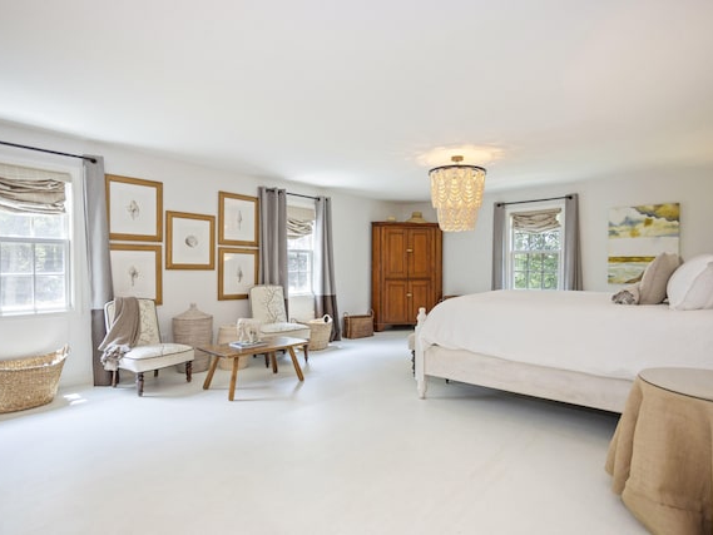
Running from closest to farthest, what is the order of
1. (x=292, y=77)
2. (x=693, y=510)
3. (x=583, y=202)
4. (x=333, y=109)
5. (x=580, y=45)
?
1. (x=693, y=510)
2. (x=580, y=45)
3. (x=292, y=77)
4. (x=333, y=109)
5. (x=583, y=202)

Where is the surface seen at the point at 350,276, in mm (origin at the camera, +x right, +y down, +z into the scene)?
(-100, 146, 7117)

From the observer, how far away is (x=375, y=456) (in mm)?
2545

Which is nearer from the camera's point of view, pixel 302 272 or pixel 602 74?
pixel 602 74

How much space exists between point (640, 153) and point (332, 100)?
133 inches

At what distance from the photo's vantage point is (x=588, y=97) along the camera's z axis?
290cm

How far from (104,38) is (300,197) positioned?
403cm

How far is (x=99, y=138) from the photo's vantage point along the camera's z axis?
13.2ft

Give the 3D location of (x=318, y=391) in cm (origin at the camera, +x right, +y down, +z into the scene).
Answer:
(-34, 113, 390)

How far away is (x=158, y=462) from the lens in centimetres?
248

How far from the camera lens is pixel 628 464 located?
202 cm

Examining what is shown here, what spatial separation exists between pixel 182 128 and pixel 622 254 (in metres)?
5.37

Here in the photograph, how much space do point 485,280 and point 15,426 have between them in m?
6.02

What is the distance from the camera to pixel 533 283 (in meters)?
6.44

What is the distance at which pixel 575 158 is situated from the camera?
460 centimetres

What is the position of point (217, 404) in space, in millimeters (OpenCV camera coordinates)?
(-1145, 1127, 3556)

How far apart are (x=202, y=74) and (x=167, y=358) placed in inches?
98.3

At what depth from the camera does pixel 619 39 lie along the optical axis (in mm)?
2156

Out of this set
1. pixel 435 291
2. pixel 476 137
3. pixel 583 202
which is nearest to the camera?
pixel 476 137

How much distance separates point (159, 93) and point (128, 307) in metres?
2.15

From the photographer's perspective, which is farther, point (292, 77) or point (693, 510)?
point (292, 77)

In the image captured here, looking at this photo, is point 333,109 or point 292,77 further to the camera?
point 333,109

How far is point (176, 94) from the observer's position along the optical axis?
296 centimetres
